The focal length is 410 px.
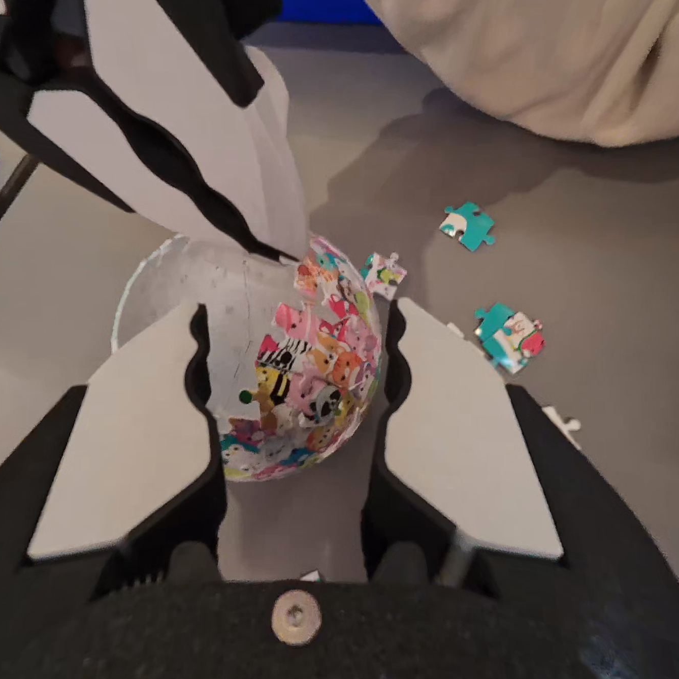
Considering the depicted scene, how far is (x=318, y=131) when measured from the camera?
327mm

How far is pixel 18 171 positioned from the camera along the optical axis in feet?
1.181

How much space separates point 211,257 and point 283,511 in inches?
6.33

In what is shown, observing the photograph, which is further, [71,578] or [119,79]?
[119,79]

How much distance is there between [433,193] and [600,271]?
0.115 meters

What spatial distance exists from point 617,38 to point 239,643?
314 millimetres

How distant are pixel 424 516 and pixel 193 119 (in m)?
0.109

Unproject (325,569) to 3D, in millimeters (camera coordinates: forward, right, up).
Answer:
(233, -10, -129)

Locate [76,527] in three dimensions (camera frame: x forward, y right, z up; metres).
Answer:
(0.059, -0.040, -0.029)

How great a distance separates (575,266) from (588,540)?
0.792 ft

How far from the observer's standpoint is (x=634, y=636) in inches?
2.17

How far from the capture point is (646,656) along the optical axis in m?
0.054

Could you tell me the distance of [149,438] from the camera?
0.244 ft

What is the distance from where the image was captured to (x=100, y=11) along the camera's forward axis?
90 mm

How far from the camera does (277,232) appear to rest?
132mm

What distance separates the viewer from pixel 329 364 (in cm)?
15.5

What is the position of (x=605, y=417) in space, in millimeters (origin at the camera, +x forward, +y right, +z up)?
(241, 144, -42)

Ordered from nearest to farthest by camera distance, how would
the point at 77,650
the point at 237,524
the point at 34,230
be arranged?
1. the point at 77,650
2. the point at 237,524
3. the point at 34,230

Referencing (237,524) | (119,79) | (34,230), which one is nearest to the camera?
(119,79)

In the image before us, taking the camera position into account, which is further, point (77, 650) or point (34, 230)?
point (34, 230)

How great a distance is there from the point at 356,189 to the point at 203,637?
299 mm

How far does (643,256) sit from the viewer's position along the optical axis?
0.265 meters

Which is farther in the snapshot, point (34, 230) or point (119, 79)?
point (34, 230)
